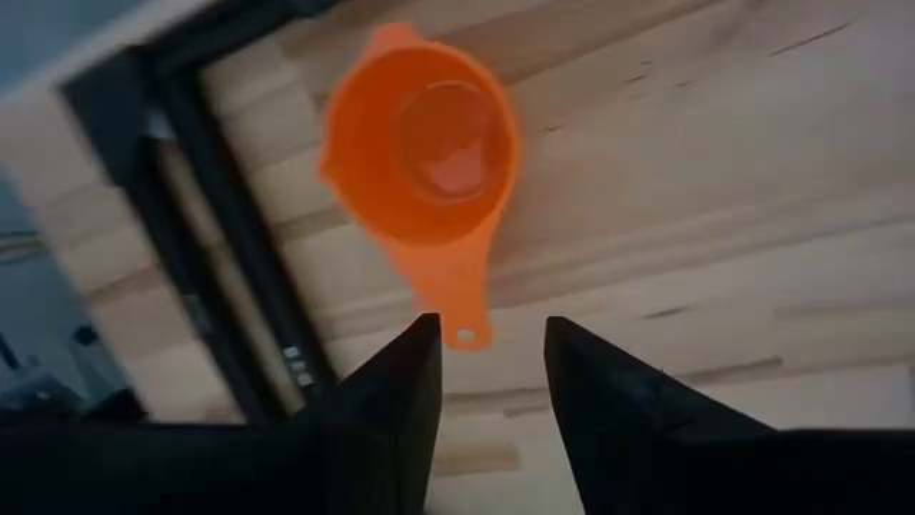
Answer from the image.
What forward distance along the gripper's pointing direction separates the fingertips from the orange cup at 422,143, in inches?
6 in
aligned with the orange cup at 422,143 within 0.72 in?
no
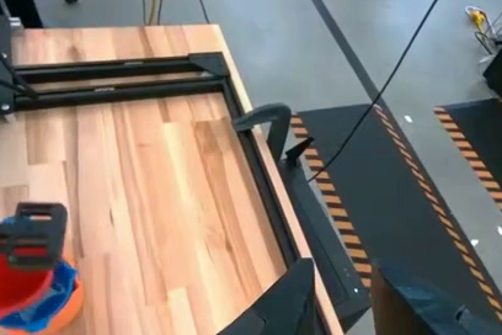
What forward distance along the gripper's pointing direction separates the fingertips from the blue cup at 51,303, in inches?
10 in
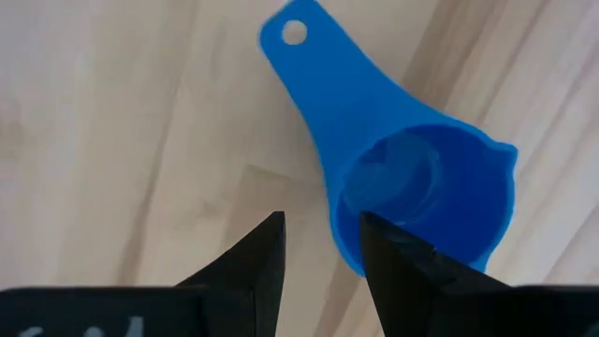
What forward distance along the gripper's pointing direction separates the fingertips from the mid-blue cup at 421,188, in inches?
2 in
